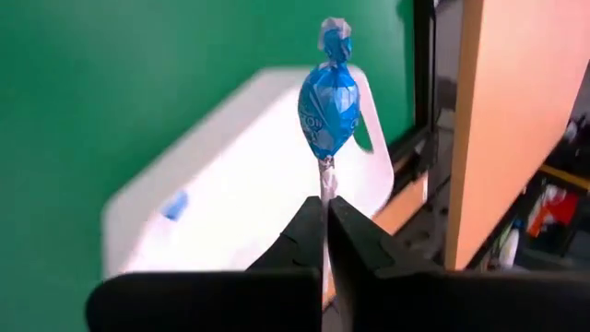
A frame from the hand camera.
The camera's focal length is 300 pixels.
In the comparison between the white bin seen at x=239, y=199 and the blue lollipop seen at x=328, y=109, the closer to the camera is the blue lollipop.
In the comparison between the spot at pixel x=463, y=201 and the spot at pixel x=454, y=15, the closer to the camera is the spot at pixel x=454, y=15.
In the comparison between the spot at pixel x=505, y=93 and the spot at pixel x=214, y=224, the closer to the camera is the spot at pixel x=214, y=224.
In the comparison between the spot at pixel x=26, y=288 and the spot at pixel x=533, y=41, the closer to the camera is the spot at pixel x=26, y=288.
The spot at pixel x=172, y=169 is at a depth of 18.5 cm.
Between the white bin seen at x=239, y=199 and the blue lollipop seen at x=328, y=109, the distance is 19.0 cm.
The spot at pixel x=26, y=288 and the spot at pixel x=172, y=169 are 11.6 cm apart.
